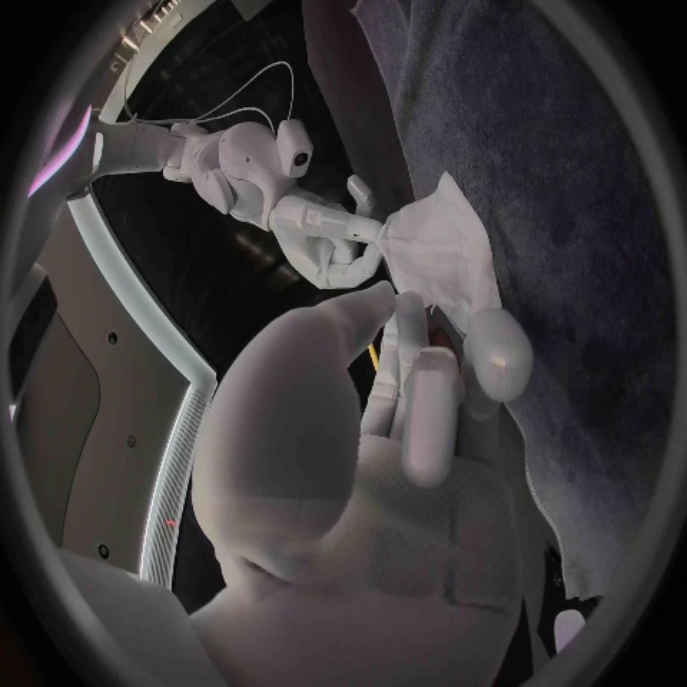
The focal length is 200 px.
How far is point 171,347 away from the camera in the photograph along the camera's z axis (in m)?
1.098

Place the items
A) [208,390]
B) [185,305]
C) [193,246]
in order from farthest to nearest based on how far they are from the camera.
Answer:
[208,390] > [185,305] > [193,246]

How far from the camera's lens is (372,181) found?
0.327 meters

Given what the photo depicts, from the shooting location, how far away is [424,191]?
0.160 metres

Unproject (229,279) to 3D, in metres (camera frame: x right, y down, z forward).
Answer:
(-0.674, -0.298, 0.994)

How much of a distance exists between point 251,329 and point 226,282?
328mm

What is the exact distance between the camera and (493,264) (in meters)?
0.107

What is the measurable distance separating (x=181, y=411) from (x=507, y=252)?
5.427 ft

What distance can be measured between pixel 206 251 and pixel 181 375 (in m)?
0.813

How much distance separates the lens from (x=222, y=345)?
130.3 cm

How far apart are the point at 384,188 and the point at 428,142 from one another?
19.0cm

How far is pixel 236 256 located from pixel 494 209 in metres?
1.116

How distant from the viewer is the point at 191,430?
108.7 cm

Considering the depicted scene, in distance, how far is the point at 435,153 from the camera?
0.113m

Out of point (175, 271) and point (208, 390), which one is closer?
point (175, 271)

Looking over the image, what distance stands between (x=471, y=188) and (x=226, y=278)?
3.932ft

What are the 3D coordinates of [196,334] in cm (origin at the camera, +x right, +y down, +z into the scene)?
(-112.4, -5.9, 121.9)

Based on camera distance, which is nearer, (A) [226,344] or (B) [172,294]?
(B) [172,294]

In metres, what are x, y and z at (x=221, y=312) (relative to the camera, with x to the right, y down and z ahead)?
(-0.820, -0.165, 1.126)

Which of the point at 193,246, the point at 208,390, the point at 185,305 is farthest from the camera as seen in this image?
the point at 208,390

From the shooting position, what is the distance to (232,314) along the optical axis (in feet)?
3.770

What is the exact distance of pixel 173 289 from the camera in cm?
97.9
